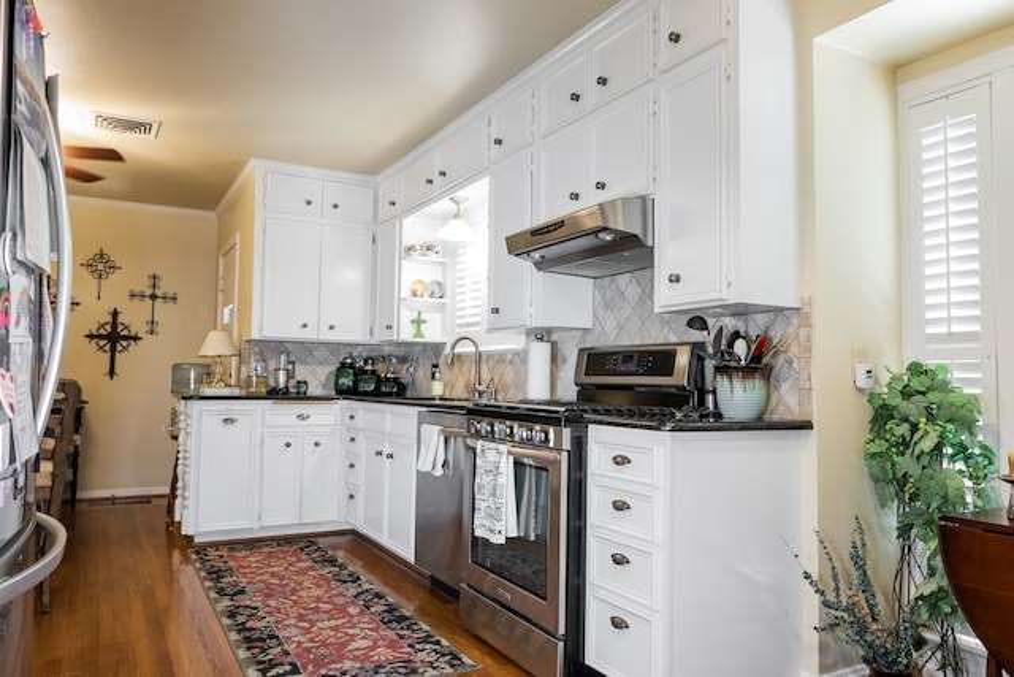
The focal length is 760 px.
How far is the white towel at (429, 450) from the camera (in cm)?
374.6
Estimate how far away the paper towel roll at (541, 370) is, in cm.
401.6
